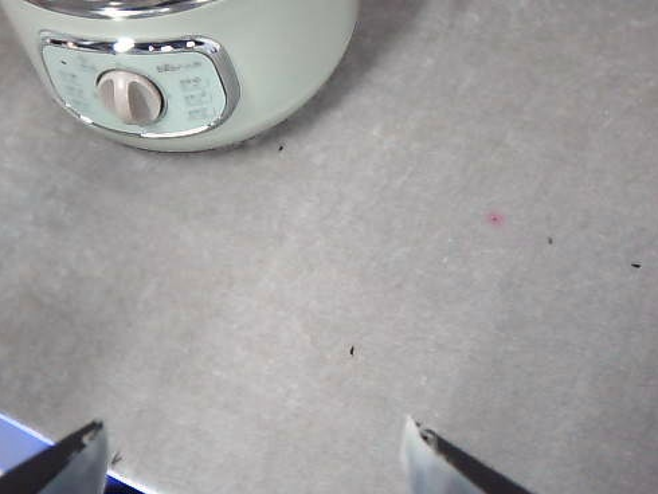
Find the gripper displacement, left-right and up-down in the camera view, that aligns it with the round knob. 0.079 m left / 0.066 m up
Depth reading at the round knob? Approximately 0.358 m
